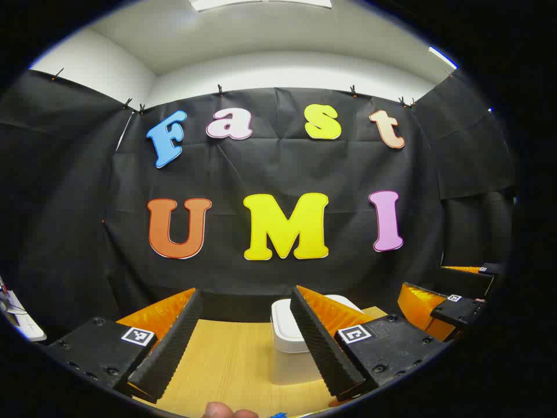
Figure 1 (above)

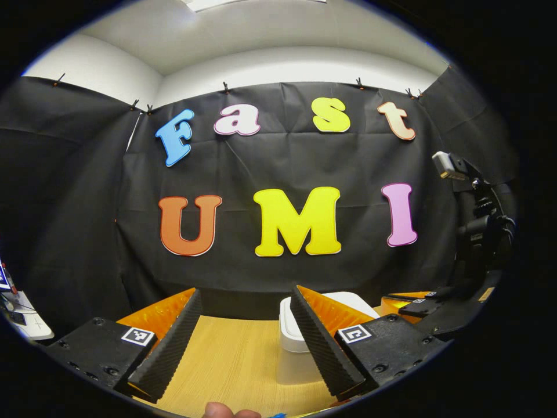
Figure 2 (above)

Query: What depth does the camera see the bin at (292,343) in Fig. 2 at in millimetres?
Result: 240mm
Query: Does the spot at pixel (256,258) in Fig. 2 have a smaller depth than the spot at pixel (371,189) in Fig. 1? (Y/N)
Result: Y
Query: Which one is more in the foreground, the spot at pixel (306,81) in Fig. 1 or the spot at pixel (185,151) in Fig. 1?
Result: the spot at pixel (185,151) in Fig. 1
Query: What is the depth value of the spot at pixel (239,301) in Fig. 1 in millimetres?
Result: 628mm
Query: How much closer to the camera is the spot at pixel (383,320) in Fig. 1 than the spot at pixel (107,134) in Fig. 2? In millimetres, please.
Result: 483mm
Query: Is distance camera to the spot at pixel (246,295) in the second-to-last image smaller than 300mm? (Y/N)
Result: N
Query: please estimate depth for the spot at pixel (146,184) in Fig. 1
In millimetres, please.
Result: 678mm
